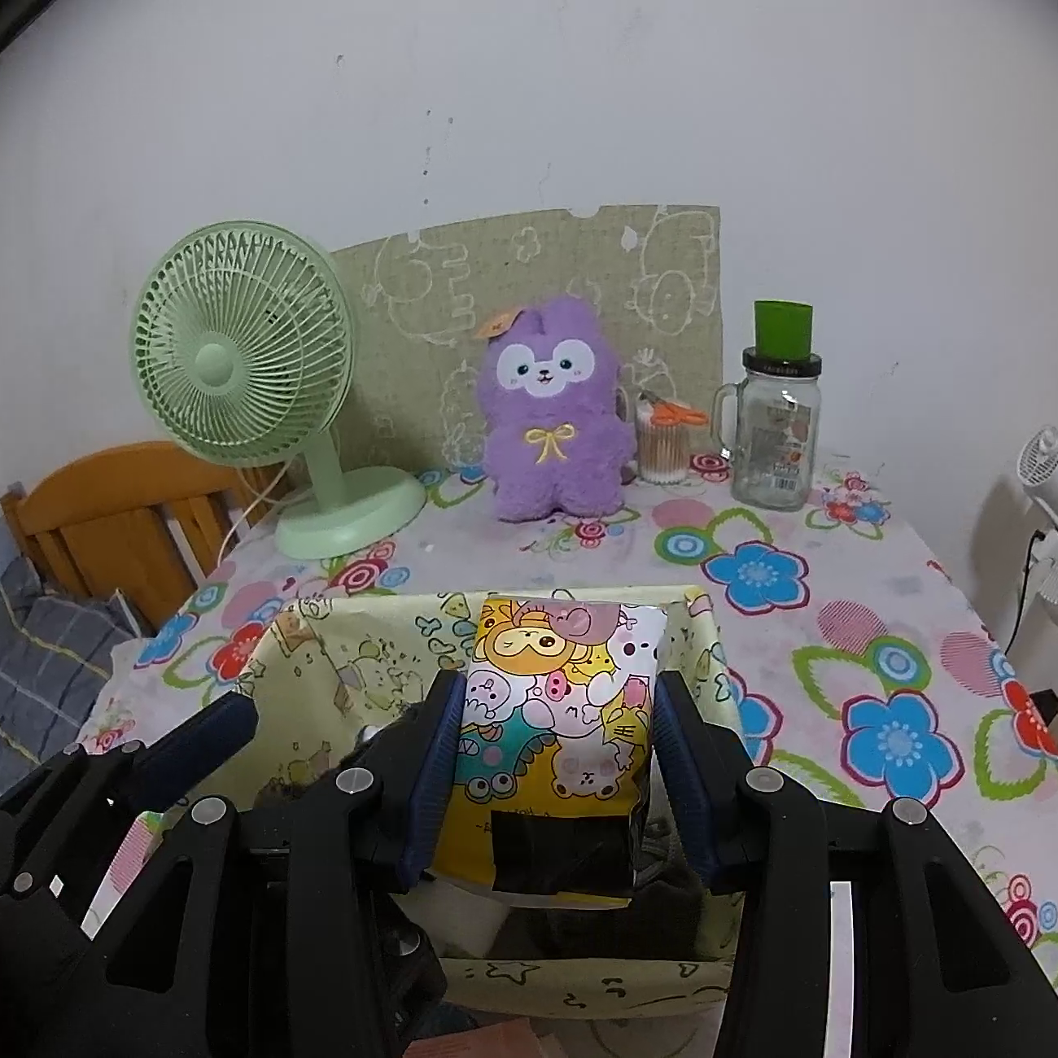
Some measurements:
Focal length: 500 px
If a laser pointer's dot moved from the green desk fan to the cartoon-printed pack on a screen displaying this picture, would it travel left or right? right
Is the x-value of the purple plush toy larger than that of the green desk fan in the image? yes
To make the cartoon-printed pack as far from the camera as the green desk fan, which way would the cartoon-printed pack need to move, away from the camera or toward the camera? away from the camera
